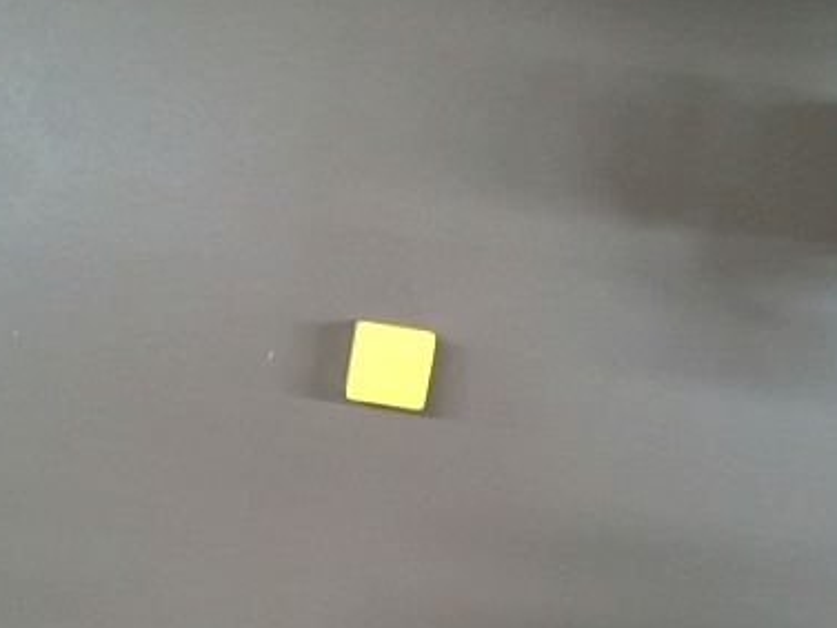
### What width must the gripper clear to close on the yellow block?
Maybe 1.9 inches.

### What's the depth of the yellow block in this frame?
Maybe 21.1 inches.

